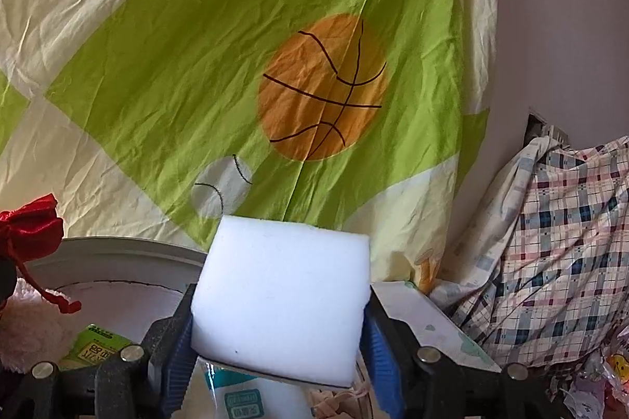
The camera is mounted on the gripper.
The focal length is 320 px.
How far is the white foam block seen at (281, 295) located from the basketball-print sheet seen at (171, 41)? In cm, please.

27.0 cm.

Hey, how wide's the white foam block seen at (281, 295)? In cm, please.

5.5 cm.

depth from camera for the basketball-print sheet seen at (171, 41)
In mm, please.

264 mm.

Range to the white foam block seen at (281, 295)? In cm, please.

9.9 cm.

